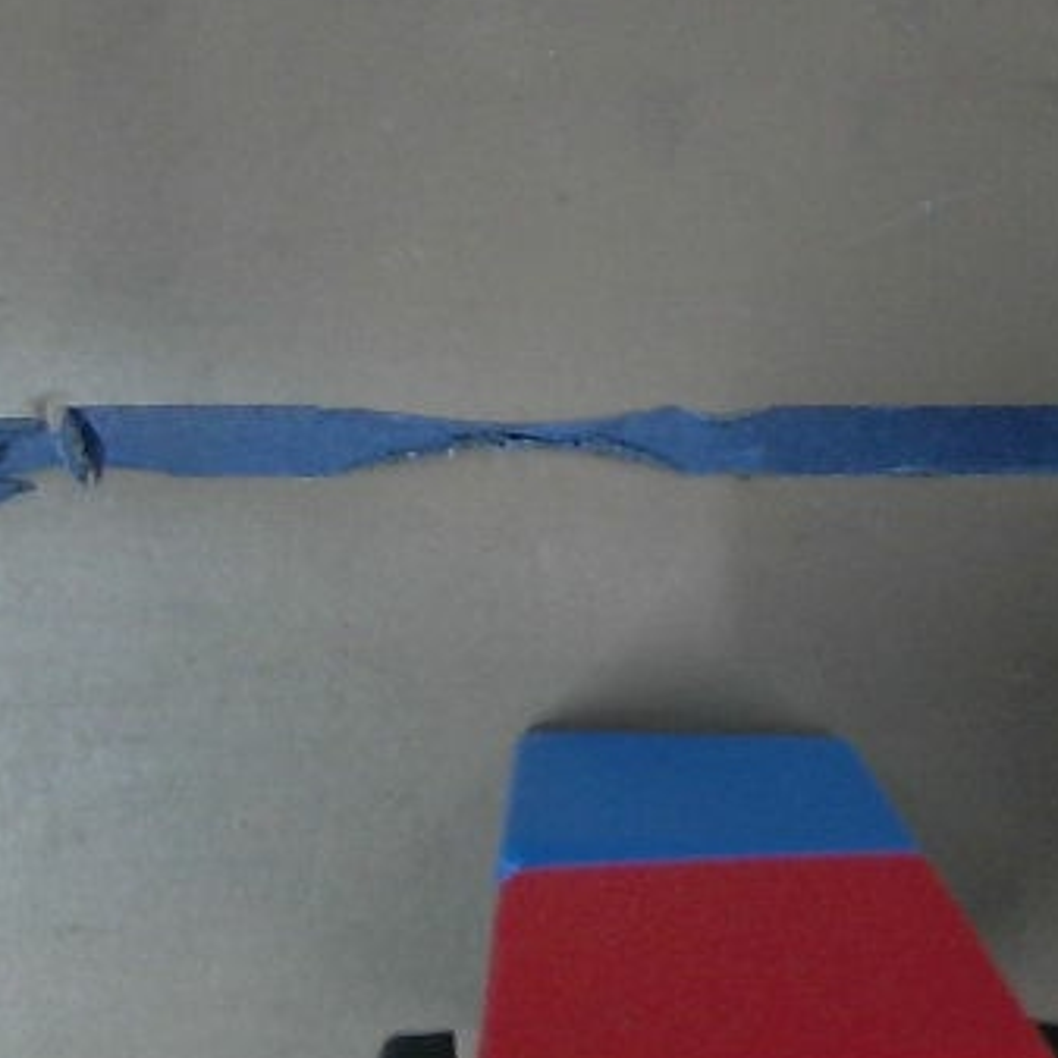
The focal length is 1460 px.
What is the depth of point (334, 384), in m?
0.20
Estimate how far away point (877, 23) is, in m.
0.20
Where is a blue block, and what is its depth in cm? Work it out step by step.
Pixel: (601, 798)
Opposite edges: (508, 806), (875, 783)
Span in the image = sqrt((875 - 508)^2 + (806 - 783)^2) = 368 px
Real span: about 4.8 cm
Distance = focal length * real span / span in the image = 1460 * 4.8 / 368 = 19.0 cm
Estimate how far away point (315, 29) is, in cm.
19.4
